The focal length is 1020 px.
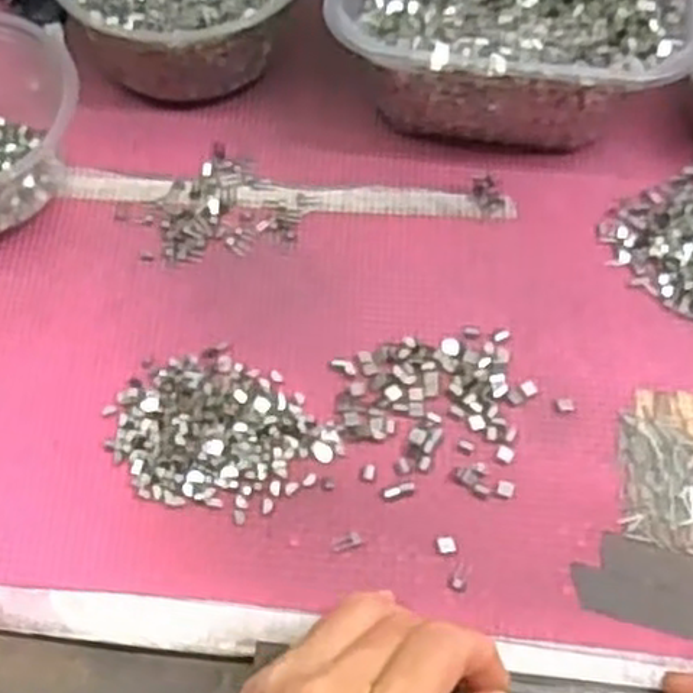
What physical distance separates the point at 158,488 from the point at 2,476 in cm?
6.9

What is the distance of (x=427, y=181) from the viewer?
20.57 inches

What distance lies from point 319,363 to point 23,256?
6.17 inches

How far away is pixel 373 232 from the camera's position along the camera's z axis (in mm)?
502

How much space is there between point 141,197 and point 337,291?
0.381ft

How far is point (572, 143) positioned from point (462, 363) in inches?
5.52

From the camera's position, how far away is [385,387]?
454 millimetres

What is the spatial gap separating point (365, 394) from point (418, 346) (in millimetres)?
35

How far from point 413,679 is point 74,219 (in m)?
0.29

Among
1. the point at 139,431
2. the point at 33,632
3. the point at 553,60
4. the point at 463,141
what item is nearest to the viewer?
the point at 33,632

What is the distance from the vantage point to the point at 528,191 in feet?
1.70

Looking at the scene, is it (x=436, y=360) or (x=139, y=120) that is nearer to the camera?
(x=436, y=360)

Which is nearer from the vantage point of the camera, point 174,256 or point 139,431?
point 139,431

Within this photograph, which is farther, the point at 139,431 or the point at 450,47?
the point at 450,47

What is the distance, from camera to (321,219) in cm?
50.4

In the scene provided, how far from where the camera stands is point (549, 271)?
0.49m

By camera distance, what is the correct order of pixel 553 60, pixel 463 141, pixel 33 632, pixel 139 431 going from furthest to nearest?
pixel 463 141
pixel 553 60
pixel 139 431
pixel 33 632

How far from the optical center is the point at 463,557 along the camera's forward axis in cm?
41.4

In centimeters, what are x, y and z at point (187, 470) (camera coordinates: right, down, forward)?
(-6.7, 5.2, 42.5)

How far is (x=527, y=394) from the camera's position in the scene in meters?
0.46

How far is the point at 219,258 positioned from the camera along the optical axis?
490 mm

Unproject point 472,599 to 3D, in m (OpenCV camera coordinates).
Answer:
(0.049, 0.100, 0.405)

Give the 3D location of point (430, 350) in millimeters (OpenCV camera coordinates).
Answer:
(37, 2, 463)
